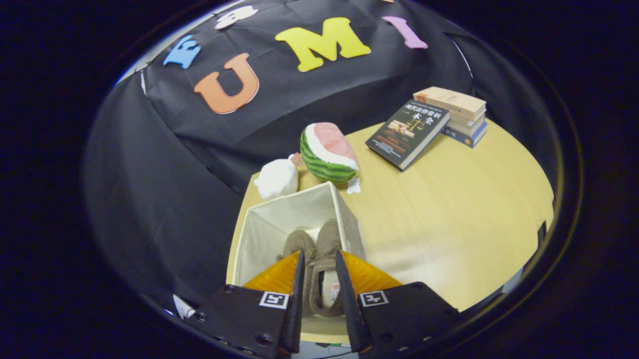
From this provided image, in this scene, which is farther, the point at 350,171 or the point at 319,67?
the point at 319,67

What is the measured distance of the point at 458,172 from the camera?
0.333m

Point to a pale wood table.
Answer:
(464, 209)

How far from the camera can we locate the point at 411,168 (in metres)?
0.420

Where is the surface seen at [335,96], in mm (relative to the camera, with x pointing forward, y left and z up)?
(635, -52, 444)

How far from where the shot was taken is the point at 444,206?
0.297m

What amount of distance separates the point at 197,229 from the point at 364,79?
121.7 cm

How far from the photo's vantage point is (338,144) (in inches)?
17.60

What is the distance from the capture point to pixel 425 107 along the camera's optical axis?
0.402 metres

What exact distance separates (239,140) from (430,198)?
34.26 inches

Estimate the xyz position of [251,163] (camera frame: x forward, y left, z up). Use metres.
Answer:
(0.863, 0.420, 0.121)

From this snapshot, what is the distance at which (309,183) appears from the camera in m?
0.535

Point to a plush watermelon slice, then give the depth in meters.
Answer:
(328,152), 0.422 meters

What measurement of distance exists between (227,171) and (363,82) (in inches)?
37.15

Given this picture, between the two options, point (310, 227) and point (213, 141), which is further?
point (213, 141)

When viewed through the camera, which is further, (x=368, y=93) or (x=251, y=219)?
(x=368, y=93)

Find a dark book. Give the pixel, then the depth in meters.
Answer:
(407, 132), 0.421 meters

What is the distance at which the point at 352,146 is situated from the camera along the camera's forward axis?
1.999ft

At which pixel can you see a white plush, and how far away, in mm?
[277,178], 468 mm

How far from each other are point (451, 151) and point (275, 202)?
0.531 metres

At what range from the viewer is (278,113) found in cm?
67.5
